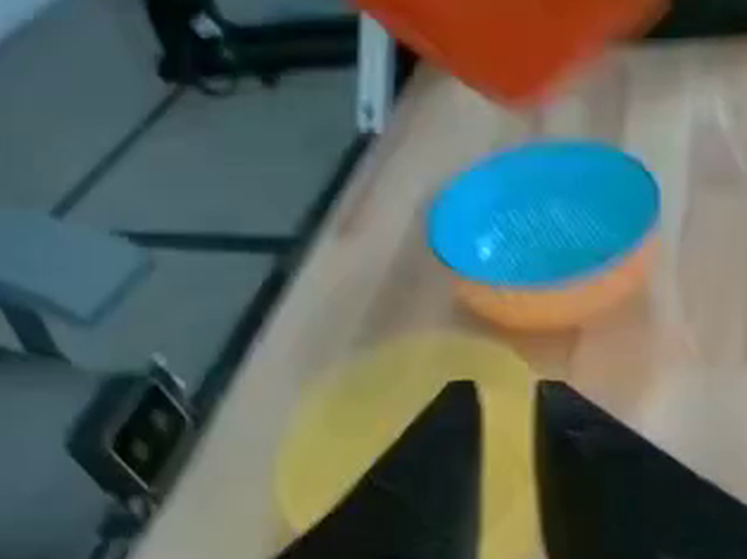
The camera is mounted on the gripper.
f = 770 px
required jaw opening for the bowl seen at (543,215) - 11.5 centimeters
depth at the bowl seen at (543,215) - 44.7 centimeters
